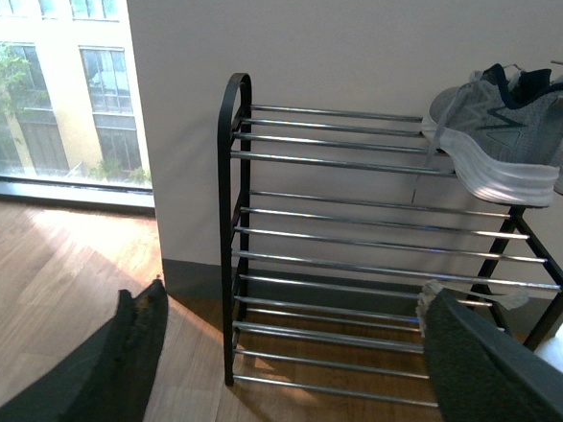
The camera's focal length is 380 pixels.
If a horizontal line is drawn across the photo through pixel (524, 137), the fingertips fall below it.
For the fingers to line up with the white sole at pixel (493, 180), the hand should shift 203 mm right.
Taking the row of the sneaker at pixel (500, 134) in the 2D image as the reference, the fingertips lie below it.
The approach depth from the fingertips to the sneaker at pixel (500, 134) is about 250 mm.
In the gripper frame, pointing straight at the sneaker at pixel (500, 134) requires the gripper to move down.
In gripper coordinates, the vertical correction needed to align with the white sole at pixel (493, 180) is 75 mm down.
